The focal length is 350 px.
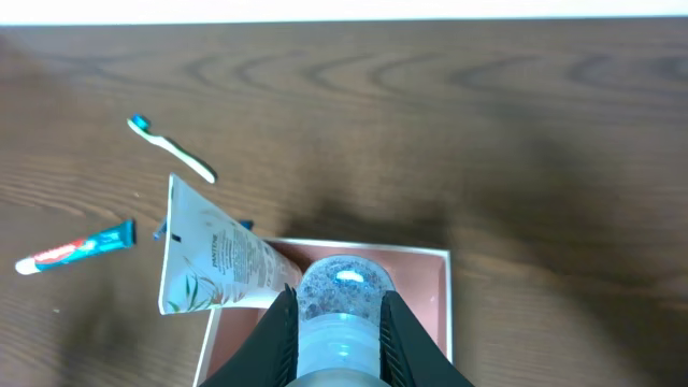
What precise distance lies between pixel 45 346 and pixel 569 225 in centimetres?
60.0

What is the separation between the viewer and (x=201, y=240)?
21.0 cm

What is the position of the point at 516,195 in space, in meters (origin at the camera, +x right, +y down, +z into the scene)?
(0.190, 0.004, 0.375)

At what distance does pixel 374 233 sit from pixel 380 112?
0.16 metres

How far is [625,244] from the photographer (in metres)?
0.34

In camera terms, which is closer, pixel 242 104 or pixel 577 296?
pixel 577 296

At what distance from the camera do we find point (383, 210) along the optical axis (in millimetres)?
396

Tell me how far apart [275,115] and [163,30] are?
30.0cm

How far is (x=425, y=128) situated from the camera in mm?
428

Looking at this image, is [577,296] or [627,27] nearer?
[577,296]

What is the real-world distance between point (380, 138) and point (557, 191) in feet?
0.67

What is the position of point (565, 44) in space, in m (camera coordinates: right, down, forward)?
(0.286, -0.187, 0.439)

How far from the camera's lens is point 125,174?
0.48m

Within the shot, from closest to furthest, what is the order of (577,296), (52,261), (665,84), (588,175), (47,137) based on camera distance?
(577,296) → (588,175) → (665,84) → (52,261) → (47,137)

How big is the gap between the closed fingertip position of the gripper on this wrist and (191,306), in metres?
0.13

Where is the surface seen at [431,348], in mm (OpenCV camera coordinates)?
(17, 29, 64)

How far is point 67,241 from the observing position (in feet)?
1.50

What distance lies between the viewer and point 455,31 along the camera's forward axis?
1.573 ft

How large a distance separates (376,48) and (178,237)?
1.316 ft

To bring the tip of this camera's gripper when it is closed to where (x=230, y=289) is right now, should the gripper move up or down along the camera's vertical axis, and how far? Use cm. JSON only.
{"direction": "down", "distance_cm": 2.9}

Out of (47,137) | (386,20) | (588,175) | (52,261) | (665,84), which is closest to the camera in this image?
(588,175)

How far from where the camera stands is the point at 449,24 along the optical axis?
48.6 cm

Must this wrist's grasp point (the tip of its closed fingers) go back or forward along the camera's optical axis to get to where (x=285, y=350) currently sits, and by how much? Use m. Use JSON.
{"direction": "back", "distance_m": 0.024}

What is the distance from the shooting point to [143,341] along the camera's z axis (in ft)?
1.27

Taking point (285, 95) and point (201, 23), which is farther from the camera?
point (201, 23)

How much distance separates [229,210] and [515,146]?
348mm

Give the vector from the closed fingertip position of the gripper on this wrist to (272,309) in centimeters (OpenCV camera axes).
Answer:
(-1.6, -0.8, -1.4)
